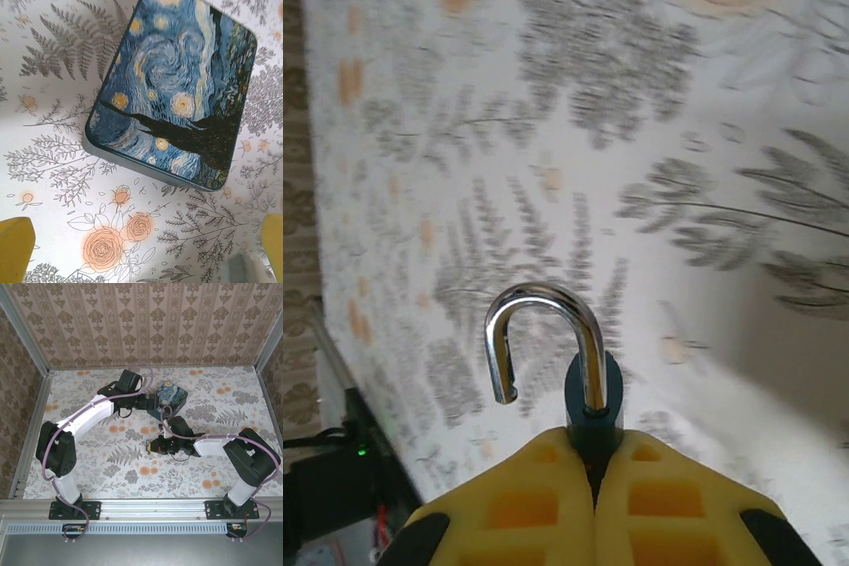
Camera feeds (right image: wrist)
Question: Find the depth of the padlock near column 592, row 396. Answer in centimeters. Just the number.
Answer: 8.2

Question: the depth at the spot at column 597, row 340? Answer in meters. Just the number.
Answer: 0.079

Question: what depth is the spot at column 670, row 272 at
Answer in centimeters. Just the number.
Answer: 12.3

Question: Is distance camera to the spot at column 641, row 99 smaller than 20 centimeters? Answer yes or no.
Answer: yes

